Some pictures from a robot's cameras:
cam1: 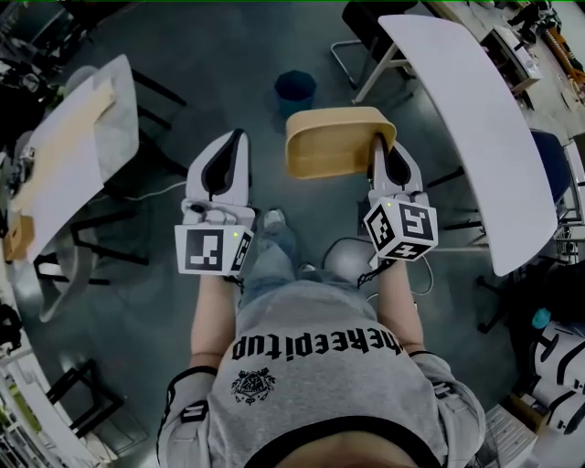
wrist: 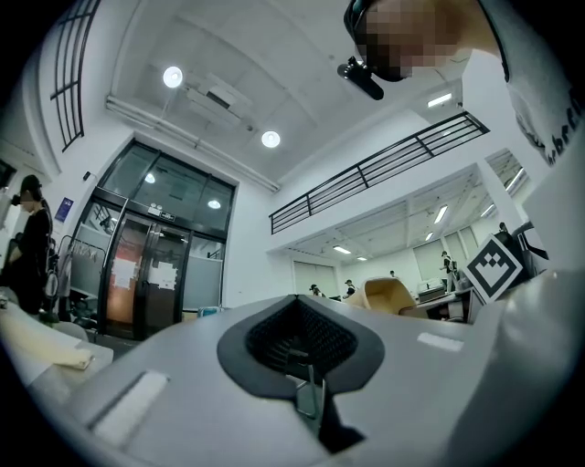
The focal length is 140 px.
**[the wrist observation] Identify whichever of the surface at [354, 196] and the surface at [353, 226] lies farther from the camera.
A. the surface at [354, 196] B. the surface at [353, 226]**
B

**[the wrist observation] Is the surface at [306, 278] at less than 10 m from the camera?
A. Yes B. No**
A

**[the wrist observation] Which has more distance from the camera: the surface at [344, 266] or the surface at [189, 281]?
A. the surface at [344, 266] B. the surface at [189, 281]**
A

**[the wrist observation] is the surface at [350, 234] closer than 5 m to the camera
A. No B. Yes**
B

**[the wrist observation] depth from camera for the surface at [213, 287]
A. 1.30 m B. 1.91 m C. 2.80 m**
C

